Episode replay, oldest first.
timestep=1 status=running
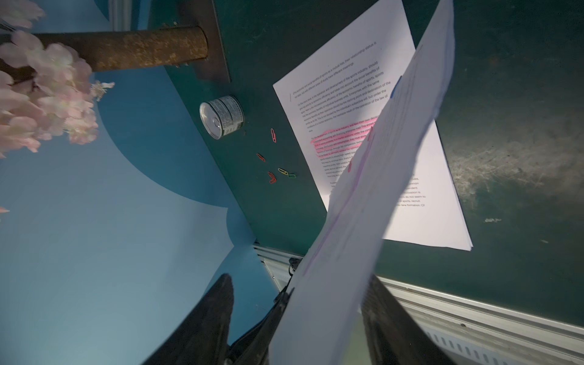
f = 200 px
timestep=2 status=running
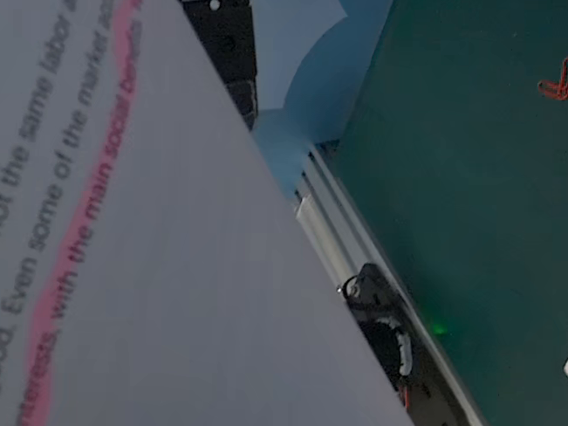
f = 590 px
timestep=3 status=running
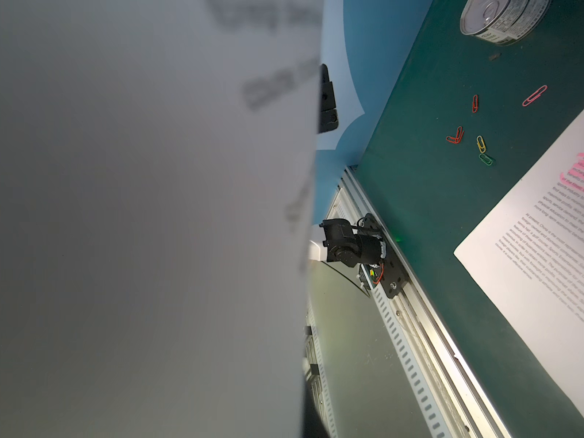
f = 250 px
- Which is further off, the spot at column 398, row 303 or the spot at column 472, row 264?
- The spot at column 398, row 303.
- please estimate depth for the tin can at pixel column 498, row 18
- The depth is 345 mm.
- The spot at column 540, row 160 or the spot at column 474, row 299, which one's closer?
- The closer one is the spot at column 540, row 160.
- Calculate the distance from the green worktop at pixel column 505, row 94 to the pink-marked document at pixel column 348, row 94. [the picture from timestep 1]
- Somewhere around 156 mm.
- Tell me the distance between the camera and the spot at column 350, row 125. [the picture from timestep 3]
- Maybe 735 mm.
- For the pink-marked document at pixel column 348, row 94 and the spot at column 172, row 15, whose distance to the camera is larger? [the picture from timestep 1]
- That's the spot at column 172, row 15.
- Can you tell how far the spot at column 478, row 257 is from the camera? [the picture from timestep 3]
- About 395 mm from the camera.
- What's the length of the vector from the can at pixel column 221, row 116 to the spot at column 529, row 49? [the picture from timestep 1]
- Straight line: 423 mm.
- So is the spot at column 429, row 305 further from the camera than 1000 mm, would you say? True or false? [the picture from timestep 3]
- false
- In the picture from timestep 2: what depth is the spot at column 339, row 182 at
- It's 777 mm away.
